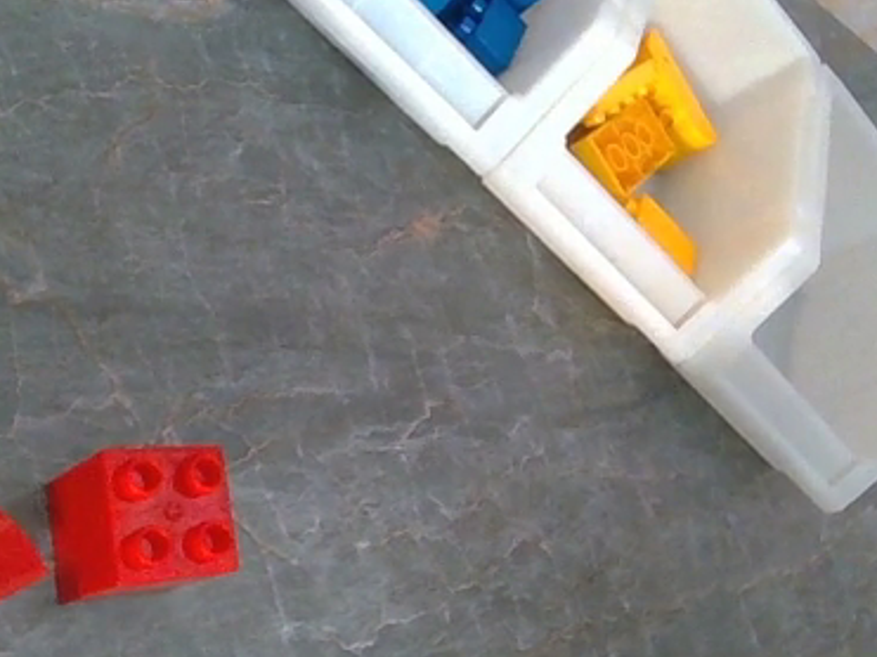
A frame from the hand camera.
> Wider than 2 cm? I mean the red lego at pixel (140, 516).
yes
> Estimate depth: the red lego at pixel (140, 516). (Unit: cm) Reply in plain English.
Relative to the camera, the red lego at pixel (140, 516) sits at a depth of 21.5 cm.
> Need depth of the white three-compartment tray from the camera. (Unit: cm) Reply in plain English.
The depth of the white three-compartment tray is 51.5 cm.
